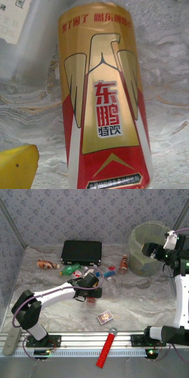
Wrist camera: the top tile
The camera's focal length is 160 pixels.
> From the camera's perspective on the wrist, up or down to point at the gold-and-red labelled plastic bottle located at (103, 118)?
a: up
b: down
a: up
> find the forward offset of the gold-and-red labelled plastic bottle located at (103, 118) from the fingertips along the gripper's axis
1.8 centimeters
